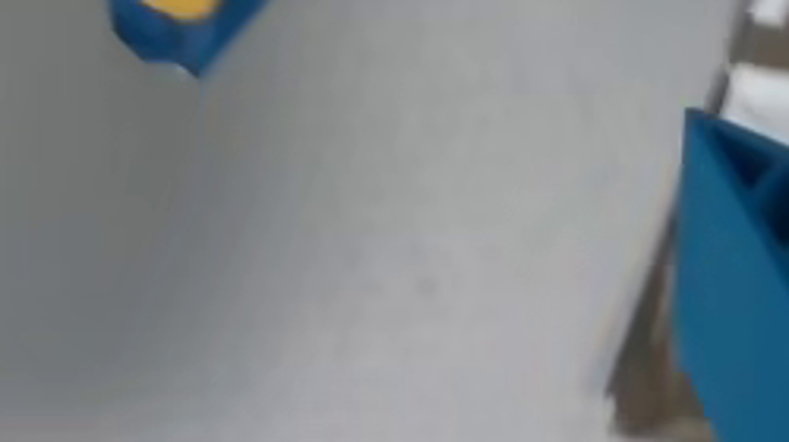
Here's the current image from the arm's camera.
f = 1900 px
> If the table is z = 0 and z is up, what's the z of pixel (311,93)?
Around 0.0 in
